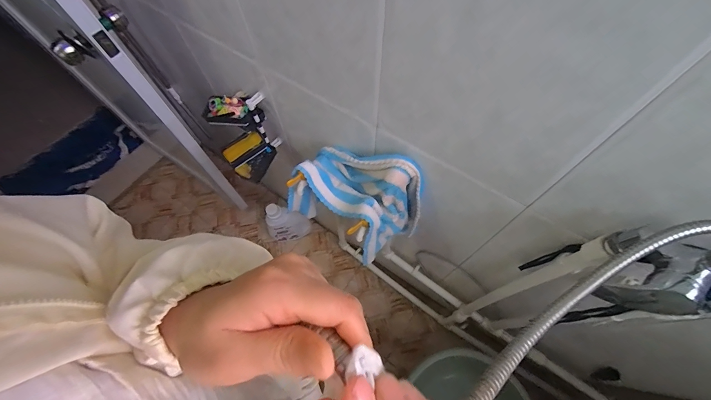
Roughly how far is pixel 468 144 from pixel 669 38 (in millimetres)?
239

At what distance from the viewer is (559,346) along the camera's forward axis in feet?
2.642

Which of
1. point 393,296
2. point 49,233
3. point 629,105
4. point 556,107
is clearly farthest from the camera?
point 393,296

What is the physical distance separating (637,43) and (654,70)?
1.21 inches

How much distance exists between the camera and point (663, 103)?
28.8 centimetres

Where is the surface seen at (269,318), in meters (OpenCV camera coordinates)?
(-0.040, 0.056, 0.145)

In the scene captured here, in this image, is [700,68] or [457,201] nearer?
[700,68]

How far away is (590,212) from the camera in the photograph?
445 millimetres

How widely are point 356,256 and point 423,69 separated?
982 millimetres

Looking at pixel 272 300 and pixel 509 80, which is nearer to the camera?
pixel 272 300

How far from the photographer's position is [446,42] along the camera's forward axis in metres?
0.376

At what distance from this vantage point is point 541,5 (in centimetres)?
28.9

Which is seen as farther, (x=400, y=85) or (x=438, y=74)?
(x=400, y=85)

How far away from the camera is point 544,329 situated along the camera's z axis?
26.3 centimetres

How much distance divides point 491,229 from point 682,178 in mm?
309

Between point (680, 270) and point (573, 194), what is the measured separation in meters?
0.138

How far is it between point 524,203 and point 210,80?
1.074 meters

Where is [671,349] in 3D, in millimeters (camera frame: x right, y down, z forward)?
(623, 295, 605)

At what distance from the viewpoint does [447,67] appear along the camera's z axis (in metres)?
0.400

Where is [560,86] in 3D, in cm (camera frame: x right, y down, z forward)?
(21.9, -12.1, 32.8)

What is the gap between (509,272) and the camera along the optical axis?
2.336ft

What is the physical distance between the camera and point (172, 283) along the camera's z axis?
196 mm

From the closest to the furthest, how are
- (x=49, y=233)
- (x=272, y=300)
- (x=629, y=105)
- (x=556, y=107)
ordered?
(x=272, y=300)
(x=49, y=233)
(x=629, y=105)
(x=556, y=107)
